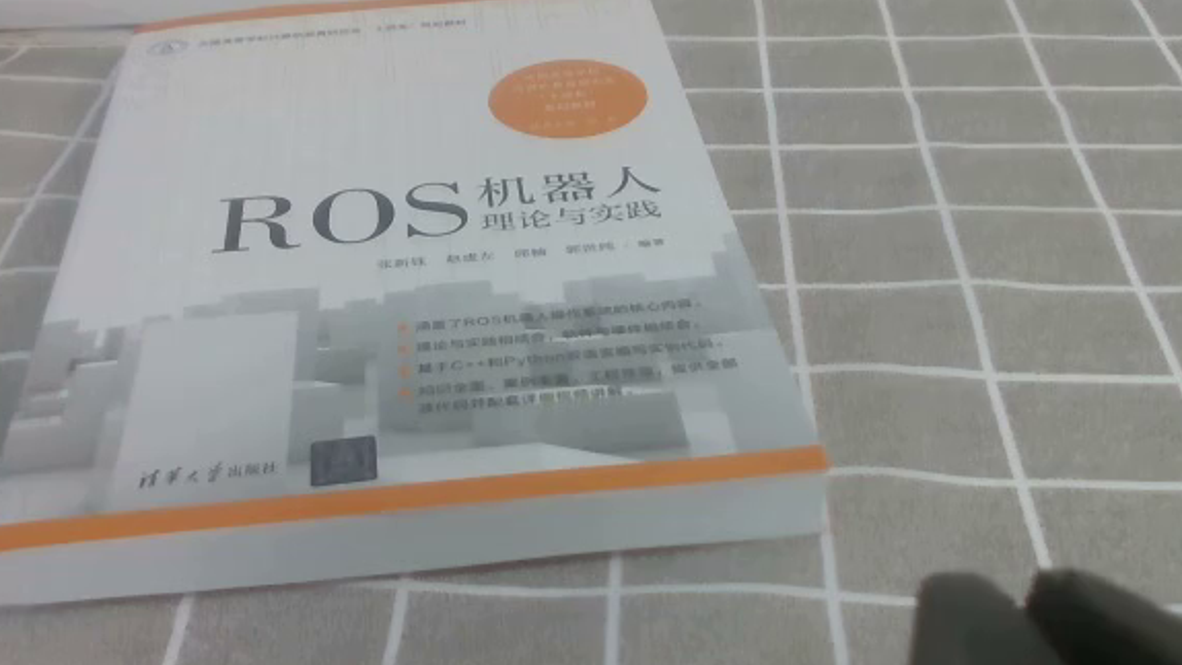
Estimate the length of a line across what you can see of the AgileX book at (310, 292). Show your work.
Real size ≈ 18.5 cm
Endpoints: (46, 316), (745, 255)
Size in pixels = √((745 - 46)² + (316 - 255)²) = 702 px
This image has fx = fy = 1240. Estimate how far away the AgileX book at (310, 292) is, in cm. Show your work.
Distance from the camera = focal length · real size / size in pixels = 1240 · 18.5 / 702 = 32.7 cm
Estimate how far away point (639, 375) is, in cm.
29.9
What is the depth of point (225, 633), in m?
0.275
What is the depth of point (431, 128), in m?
0.389
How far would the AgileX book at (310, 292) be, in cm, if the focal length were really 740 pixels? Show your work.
Distance from the camera = focal length · real size / size in pixels = 740 · 18.5 / 702 = 19.5 cm
